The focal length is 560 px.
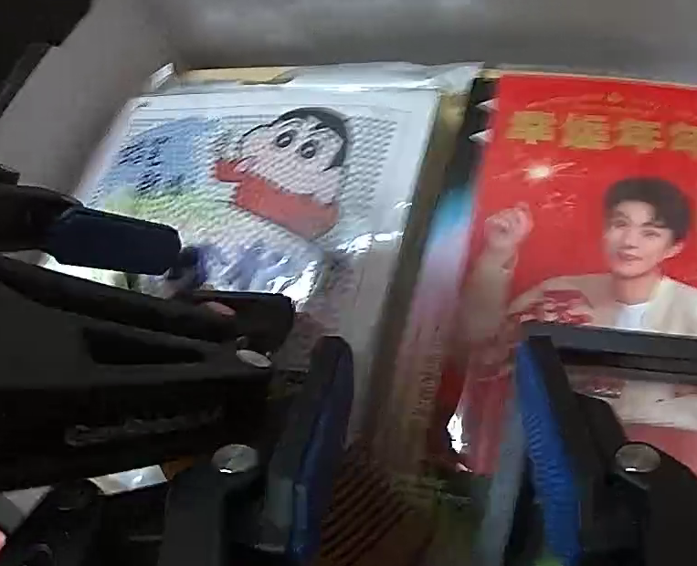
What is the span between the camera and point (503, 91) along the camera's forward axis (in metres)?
0.19

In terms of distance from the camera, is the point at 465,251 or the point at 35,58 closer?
the point at 465,251

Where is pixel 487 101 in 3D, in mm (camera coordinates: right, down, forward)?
(49, -64, 189)

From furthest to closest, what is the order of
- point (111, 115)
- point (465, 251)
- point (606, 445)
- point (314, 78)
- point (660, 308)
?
point (111, 115), point (314, 78), point (465, 251), point (660, 308), point (606, 445)

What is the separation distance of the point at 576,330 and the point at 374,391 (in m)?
0.06

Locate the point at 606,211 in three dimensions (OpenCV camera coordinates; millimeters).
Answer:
(77, -20, 156)

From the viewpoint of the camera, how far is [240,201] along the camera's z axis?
0.678 ft

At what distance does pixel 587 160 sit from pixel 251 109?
0.450 feet

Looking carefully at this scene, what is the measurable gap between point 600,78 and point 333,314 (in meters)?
0.14

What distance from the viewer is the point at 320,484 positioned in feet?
0.28

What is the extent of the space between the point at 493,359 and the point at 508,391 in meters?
0.01

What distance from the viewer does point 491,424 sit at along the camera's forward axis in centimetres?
14.4

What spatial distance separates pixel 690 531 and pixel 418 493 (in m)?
0.09

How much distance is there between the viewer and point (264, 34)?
0.843 feet

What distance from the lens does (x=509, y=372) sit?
0.15 metres

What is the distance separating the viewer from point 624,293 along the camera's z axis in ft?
0.47

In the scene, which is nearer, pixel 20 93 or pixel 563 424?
pixel 563 424

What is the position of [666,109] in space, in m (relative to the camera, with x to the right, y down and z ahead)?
(0.107, -0.057, 0.163)

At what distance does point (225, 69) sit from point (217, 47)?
16mm

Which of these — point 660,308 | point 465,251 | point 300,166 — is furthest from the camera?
point 300,166

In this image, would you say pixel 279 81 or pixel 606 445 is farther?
pixel 279 81

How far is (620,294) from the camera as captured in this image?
5.69 inches

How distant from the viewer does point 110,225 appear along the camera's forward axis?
16.9 cm
